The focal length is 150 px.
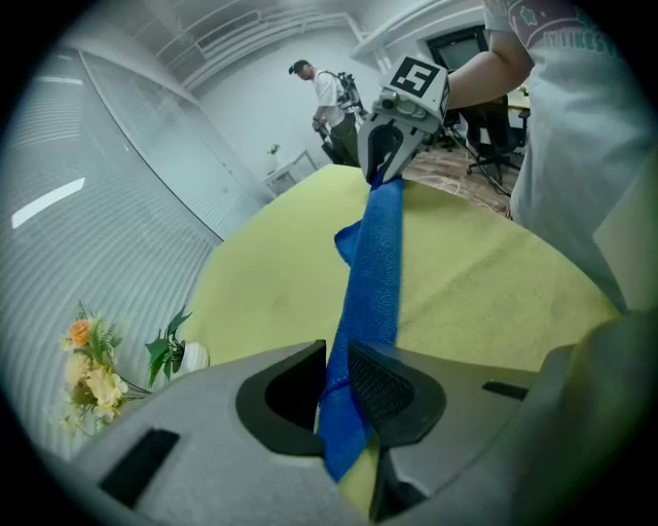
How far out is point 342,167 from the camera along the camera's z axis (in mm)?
423

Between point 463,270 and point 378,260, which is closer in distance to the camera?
point 463,270

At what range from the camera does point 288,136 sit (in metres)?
2.081

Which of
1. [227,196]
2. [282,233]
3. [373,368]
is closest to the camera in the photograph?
[373,368]

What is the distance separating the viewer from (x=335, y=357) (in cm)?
11.1

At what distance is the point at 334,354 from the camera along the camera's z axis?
112mm

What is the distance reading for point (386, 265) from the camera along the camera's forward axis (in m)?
0.144

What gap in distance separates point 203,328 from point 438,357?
0.360m

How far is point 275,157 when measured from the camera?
2.164 meters

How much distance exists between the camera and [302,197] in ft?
1.307

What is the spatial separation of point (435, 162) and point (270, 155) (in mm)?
2485

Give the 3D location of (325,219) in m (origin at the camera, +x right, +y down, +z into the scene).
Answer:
(-0.016, -0.075, 0.260)

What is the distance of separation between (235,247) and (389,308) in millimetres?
454

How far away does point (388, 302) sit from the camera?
12.6 cm

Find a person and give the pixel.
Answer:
(327, 98)

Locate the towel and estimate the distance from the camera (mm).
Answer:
[369, 276], 138 mm

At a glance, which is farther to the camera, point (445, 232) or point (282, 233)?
point (282, 233)

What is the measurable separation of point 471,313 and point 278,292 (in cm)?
20.4

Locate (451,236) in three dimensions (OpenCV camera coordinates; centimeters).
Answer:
(11.4, -2.6, 13.0)
